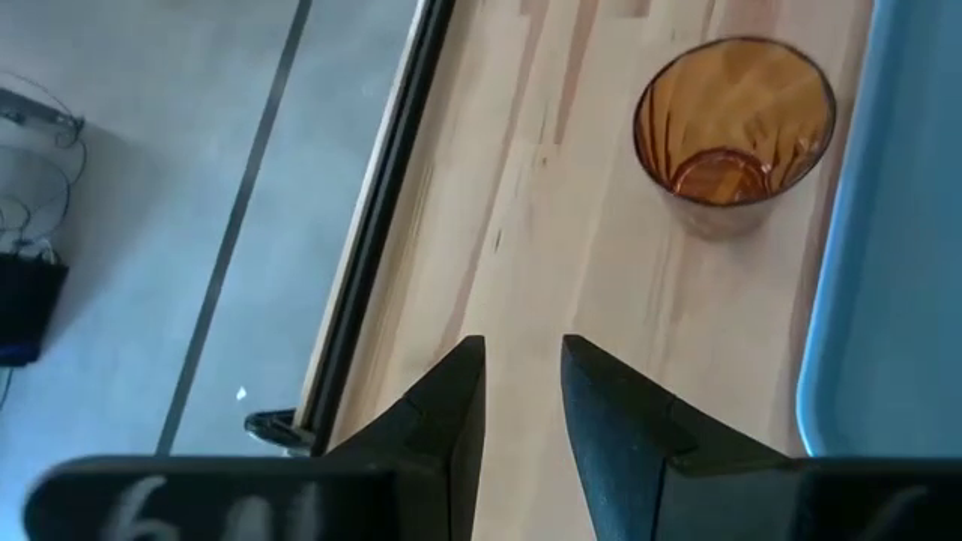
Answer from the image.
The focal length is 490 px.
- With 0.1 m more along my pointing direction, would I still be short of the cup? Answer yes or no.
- yes
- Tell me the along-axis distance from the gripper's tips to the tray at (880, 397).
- 0.143 m
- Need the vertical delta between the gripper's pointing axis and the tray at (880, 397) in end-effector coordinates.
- down by 0.107 m
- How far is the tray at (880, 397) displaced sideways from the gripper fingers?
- right by 0.220 m
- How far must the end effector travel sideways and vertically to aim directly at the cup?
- right by 0.143 m, up by 0.042 m
